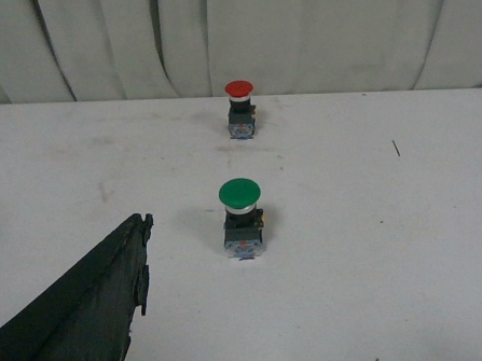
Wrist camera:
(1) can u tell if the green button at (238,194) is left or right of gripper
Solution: Left
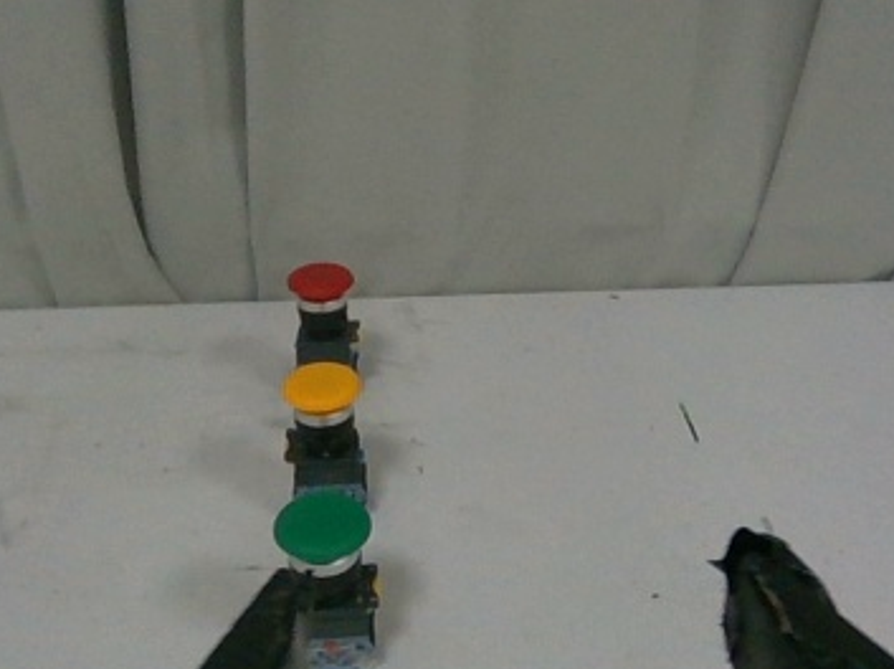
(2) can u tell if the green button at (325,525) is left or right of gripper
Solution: Left
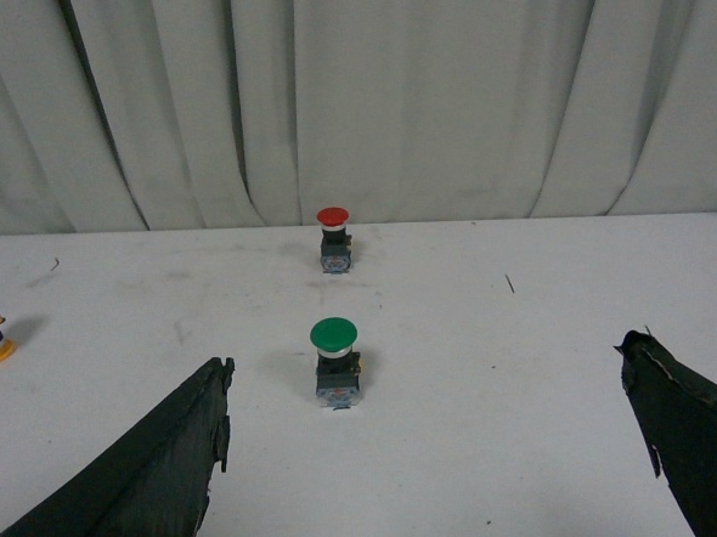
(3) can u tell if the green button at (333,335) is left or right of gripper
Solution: Left
